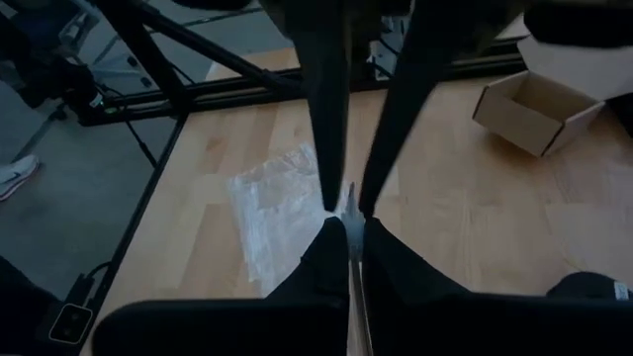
need distance the surface at (424, 130) to the surface at (219, 211) 34.5 cm
Tell me how far it is between the surface at (71, 244) and the surface at (201, 132). 132.6 cm
From where this photo was taken, how far away is the surface at (71, 244)? 148.1 cm
